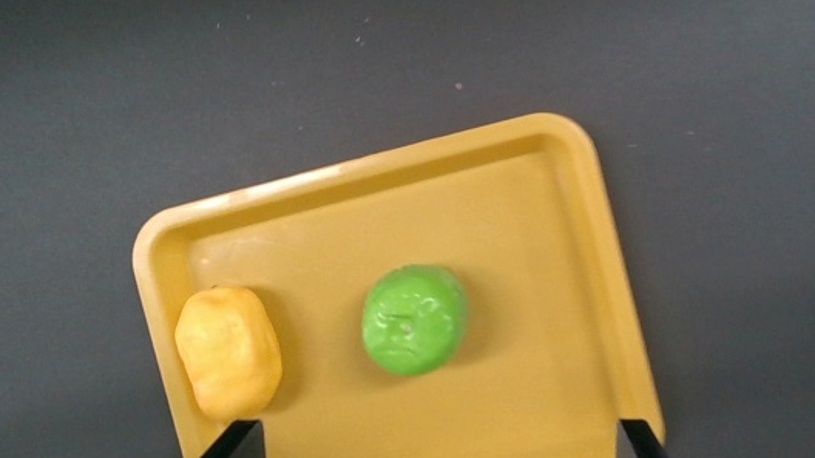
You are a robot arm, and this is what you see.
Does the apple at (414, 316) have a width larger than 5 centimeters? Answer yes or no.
Yes
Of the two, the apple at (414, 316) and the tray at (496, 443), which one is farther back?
The tray.
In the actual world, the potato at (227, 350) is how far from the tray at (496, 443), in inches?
That's roughly 7.9 inches.
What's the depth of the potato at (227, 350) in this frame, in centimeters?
I'd estimate 37.6 centimeters.
